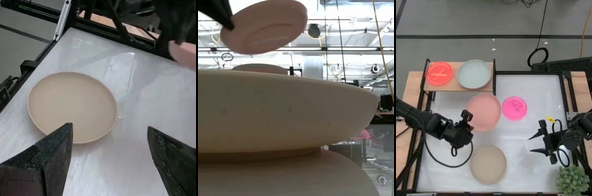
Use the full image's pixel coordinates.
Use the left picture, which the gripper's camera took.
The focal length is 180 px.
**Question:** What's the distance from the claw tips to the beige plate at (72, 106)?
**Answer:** roughly 300 millimeters

